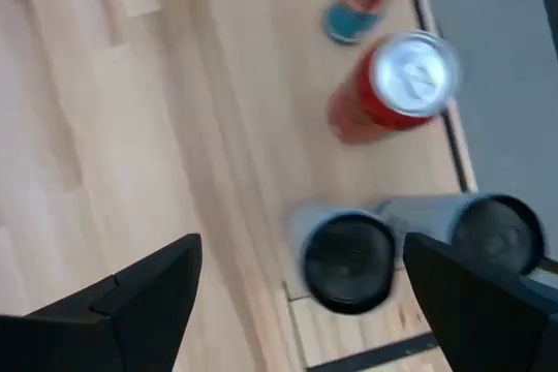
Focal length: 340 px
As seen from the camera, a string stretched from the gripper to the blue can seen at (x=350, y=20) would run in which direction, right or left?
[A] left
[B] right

B

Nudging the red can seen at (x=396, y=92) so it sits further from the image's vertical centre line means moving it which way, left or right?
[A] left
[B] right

B

